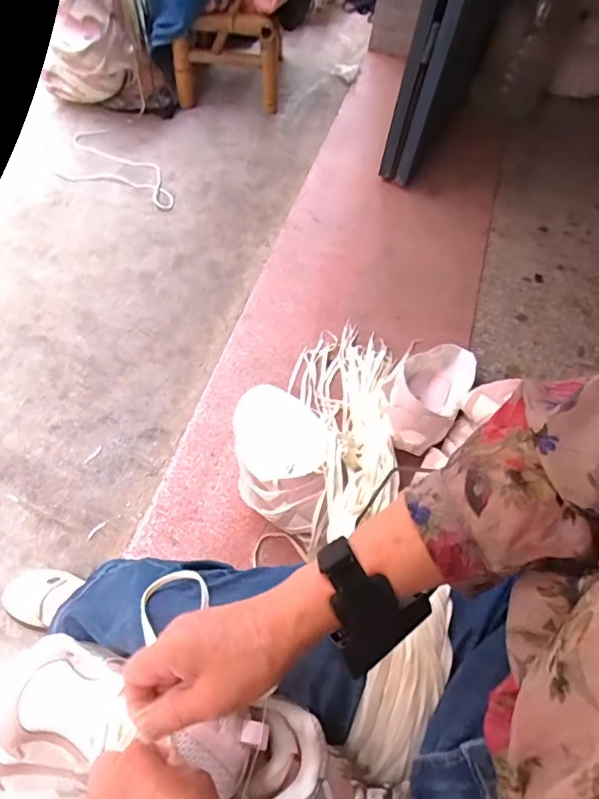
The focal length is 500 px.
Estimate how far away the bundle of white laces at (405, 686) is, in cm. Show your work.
Opposite edges: (445, 586), (366, 781)
Physical size ~ 16.6 cm
Size in the image = sqrt((445 - 366)**2 + (781 - 586)**2) = 210 px
Depth = focal length * physical size / size in the image = 500 * 16.6 / 210 = 39.5 cm
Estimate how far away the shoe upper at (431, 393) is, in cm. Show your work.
Opposite edges: (453, 344), (402, 451)
Physical size ~ 24.3 cm
Size in the image = sqrt((453 - 402)**2 + (451 - 344)**2) = 119 px
Depth = focal length * physical size / size in the image = 500 * 24.3 / 119 = 102.1 cm
